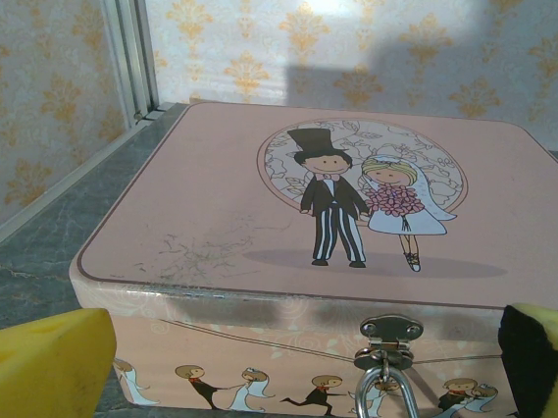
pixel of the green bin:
Not in frame
